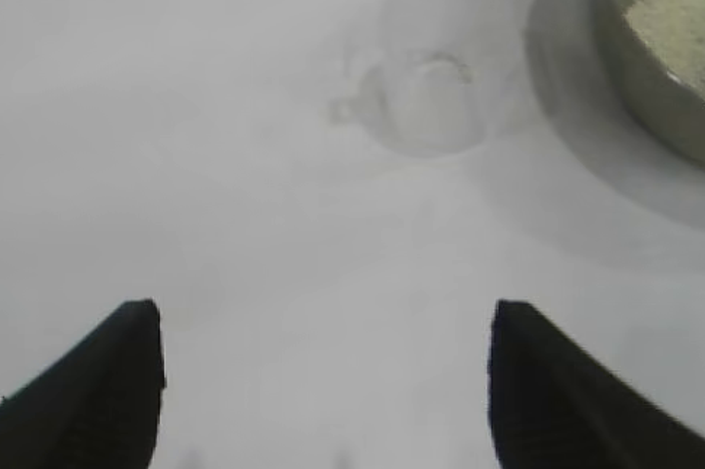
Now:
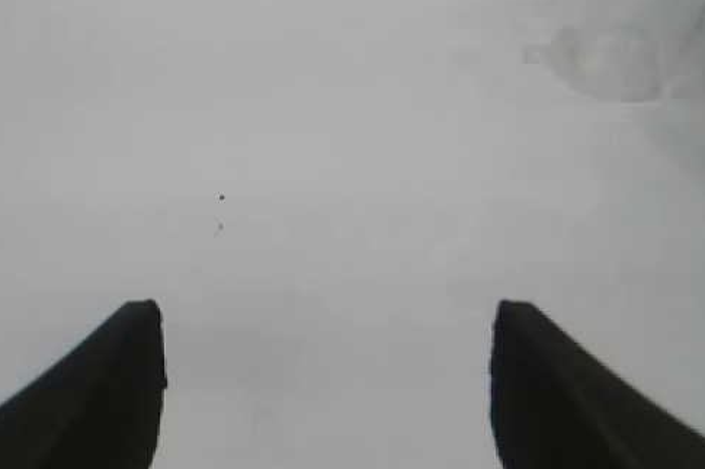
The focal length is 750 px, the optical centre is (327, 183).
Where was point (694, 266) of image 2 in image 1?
hidden
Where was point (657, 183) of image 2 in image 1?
[501, 255]
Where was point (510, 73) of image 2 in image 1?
[321, 145]
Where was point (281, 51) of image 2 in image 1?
[46, 174]
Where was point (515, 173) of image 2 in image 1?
[349, 280]
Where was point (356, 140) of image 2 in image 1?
[161, 279]
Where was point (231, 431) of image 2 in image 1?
out of view
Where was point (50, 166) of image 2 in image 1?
out of view
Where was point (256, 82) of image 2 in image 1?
[23, 225]
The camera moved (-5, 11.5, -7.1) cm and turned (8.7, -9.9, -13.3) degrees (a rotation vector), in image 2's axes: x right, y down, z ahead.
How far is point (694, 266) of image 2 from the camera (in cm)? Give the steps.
Match in image 1: hidden, so can't triangulate
Depth by eye ≈ 38.1 cm
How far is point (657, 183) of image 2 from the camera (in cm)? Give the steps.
Match in image 1: (501, 255)
Lens distortion: small
With the camera's turn undone = (501, 255) rotated by (-8.7, 9.9, 13.3) degrees = (614, 437)
Disparity in y = 437 - 183 = 254 px
Pixels from centre = 437 - 183 = 254 px
Depth = (focal length * move down - pixels from centre * move ahead) / disparity = (750 * 11.5 - 254 * (-7.1)) / 254 = (8625 - (-1803.4)) / 254 = 10428.4 / 254 = 41.1 cm
